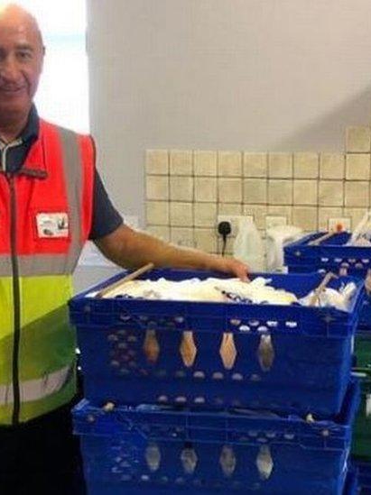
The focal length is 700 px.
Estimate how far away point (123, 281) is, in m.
1.403
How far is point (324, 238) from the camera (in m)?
2.115
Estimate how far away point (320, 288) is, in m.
1.281
